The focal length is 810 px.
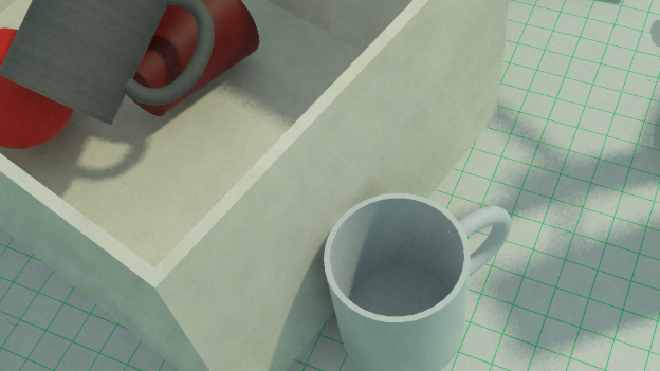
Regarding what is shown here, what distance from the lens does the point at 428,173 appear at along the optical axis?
497 millimetres

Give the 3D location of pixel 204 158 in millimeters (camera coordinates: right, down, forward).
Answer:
(-84, -18, 553)

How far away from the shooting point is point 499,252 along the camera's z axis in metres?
0.493

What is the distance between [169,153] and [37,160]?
0.305 ft

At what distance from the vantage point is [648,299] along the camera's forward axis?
46.6cm

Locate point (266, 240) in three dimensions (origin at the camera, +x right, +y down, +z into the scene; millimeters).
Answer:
(-29, 25, 367)

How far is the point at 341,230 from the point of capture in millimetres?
421

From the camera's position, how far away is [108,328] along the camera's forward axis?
494 mm

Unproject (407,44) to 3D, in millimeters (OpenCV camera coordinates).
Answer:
(37, -66, 384)

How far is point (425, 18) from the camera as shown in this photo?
0.386m

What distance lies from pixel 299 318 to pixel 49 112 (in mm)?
221

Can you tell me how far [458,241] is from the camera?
41.4 cm

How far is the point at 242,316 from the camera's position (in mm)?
386

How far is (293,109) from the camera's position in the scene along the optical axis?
56.7 cm
